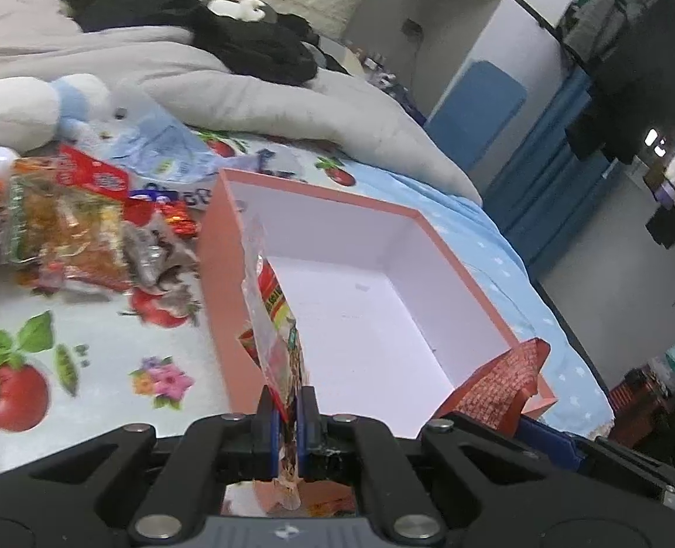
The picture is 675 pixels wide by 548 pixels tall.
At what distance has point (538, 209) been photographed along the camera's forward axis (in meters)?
2.304

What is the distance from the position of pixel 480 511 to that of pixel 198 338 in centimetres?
39.9

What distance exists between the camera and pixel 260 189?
1.647ft

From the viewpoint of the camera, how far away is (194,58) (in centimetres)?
77.9

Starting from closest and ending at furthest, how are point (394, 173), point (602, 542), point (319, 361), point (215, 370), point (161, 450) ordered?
point (602, 542), point (161, 450), point (215, 370), point (319, 361), point (394, 173)

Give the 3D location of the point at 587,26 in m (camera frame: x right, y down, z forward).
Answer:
(0.964, -0.928, 1.251)

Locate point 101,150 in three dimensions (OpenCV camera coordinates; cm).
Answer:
(-32.3, -17.7, 53.0)

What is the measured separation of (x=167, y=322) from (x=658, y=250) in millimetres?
2342

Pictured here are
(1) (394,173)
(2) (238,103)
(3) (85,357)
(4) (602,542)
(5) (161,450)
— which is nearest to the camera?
(4) (602,542)

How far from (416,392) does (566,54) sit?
2.320 metres

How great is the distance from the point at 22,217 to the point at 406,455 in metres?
0.411

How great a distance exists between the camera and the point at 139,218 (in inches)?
18.69

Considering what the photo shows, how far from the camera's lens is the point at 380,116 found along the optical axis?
1.057 metres

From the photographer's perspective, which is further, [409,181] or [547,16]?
[547,16]

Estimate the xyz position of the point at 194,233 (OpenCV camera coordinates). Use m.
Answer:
(-0.172, -0.050, 0.510)

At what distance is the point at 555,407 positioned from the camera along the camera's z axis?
2.115 feet

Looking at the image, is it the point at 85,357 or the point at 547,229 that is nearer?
the point at 85,357

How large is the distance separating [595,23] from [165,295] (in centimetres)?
171.5

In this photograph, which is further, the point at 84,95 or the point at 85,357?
the point at 84,95

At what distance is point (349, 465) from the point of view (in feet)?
0.322

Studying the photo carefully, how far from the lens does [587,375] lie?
811 mm

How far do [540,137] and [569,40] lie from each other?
1058 mm

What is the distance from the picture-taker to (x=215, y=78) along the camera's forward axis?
753 millimetres
